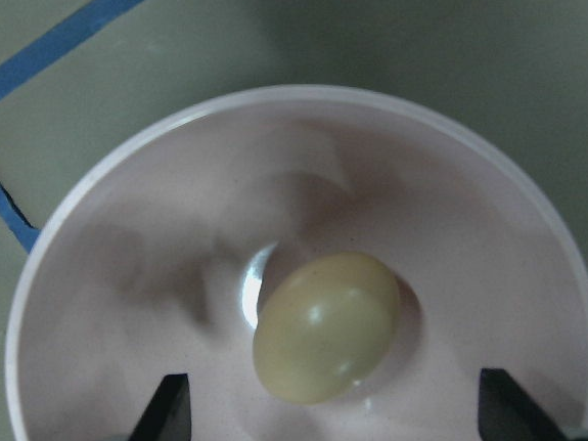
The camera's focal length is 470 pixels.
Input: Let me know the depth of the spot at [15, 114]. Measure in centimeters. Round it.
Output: The spot at [15, 114] sits about 17 cm away.
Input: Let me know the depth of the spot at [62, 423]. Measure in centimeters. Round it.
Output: The spot at [62, 423] sits about 14 cm away.
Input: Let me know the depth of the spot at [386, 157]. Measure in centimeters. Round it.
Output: The spot at [386, 157] sits about 15 cm away.
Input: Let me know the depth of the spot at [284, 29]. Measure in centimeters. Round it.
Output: The spot at [284, 29] sits about 17 cm away.
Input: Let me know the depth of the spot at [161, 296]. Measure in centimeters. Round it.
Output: The spot at [161, 296] sits about 17 cm away.
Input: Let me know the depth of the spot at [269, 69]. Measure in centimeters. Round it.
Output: The spot at [269, 69] sits about 17 cm away.
